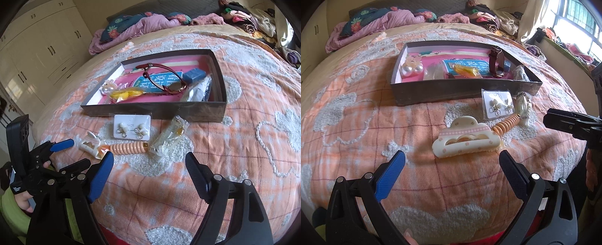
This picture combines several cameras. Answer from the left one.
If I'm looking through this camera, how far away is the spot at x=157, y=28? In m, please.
approximately 1.050 metres
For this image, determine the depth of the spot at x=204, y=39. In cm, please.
approximately 42.2 centimetres
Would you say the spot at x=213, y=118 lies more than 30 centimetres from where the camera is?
no
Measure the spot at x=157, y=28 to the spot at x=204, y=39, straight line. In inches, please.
approximately 38.6 inches
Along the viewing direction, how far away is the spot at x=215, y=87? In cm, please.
approximately 18.6 centimetres
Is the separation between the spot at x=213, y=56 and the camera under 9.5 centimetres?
no
